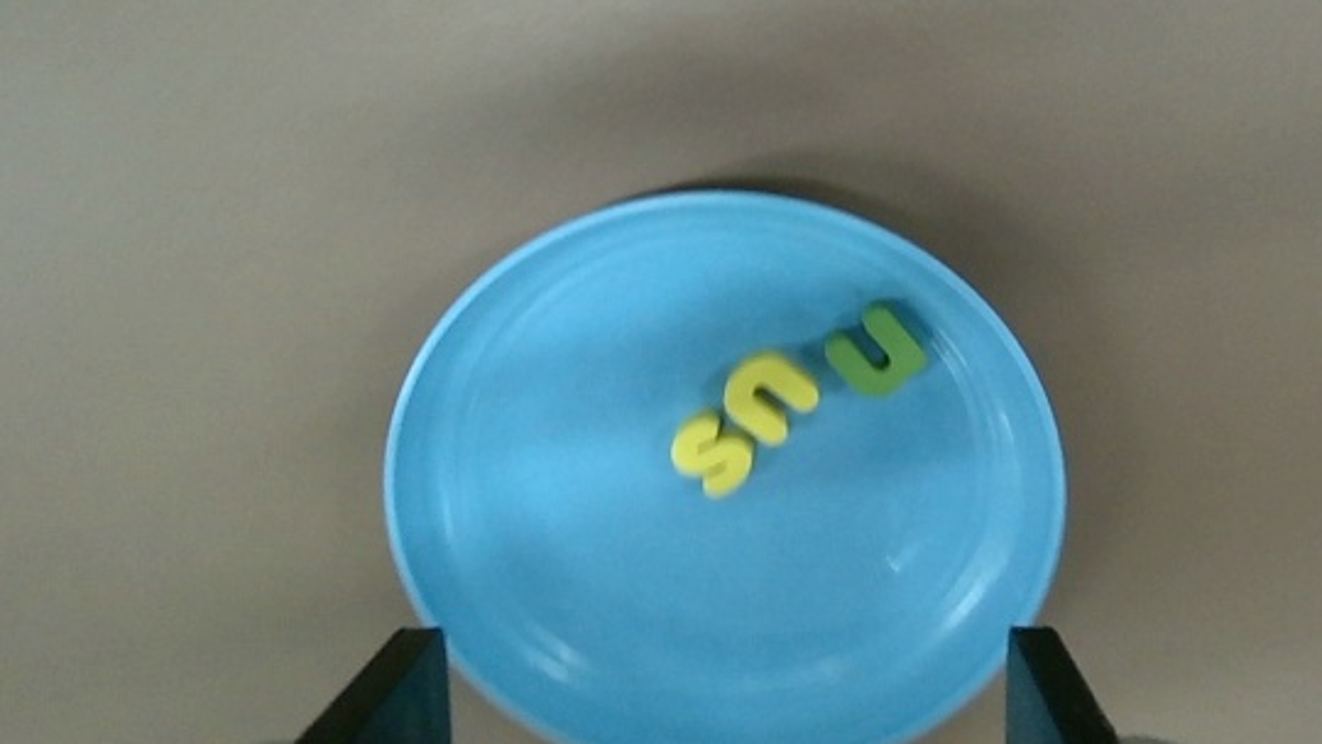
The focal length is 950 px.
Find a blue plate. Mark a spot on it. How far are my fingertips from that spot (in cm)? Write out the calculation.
Where the fingertips would meet: at (731, 648), depth ≈ 16.4 cm
Blue plate: at (542, 625), depth ≈ 30.1 cm
Ahead = object depth - fingertip depth = 30.1 - 16.4 = 13.7 cm
Right of the fingertips ≈ -6.9 cm
Down from the fingertips ≈ 4.5 cm
Total distance = sqrt(ahead^2 + right^2 + down^2) = sqrt(13.7^2 + (-6.9)^2 + 4.5^2) = 16.0 cm
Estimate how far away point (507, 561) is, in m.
0.294
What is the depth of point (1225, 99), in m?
0.260
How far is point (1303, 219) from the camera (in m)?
0.272
